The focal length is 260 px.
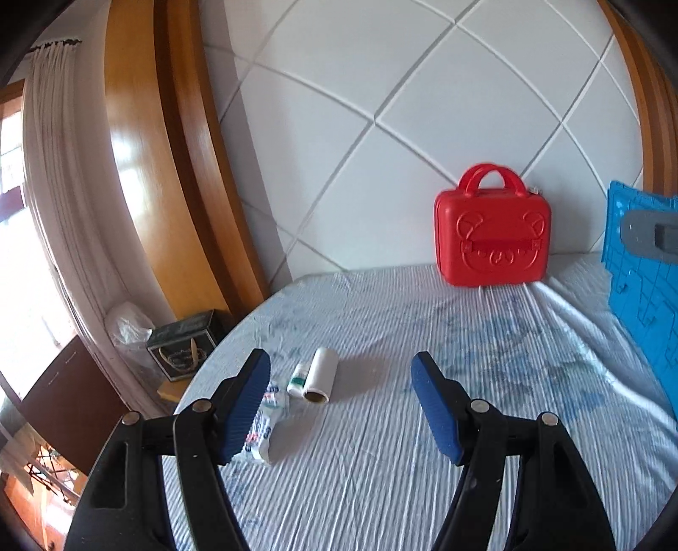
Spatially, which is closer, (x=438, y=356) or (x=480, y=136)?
(x=438, y=356)

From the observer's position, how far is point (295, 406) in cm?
41.4

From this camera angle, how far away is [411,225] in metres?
0.715

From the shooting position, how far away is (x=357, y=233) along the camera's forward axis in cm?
75.9

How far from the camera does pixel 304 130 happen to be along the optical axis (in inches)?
24.61

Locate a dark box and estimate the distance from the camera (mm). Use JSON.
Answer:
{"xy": [187, 343], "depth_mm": 716}

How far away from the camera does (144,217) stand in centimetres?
66.9

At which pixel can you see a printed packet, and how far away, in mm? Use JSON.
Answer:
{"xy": [263, 428], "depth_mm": 354}

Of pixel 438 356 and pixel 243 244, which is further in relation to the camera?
pixel 243 244

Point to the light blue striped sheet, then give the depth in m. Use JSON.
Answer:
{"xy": [382, 445], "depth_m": 0.320}

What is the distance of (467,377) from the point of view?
0.384 m

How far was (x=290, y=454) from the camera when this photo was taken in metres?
0.330

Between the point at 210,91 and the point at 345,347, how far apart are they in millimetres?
797

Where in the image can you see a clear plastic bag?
[127, 324]

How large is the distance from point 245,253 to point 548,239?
2.693ft

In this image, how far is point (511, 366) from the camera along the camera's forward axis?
370 mm

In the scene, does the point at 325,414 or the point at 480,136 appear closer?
the point at 325,414

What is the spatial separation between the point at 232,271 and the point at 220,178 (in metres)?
0.295

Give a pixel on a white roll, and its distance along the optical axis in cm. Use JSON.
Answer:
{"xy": [321, 374], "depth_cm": 41.8}

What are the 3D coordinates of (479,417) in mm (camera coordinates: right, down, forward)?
(45, 42, 67)

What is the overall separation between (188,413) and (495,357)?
1.575ft

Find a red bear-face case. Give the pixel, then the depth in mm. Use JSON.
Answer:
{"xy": [492, 235], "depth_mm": 497}

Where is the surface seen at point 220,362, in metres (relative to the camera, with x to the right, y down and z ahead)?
(-0.277, 0.178, 0.551)
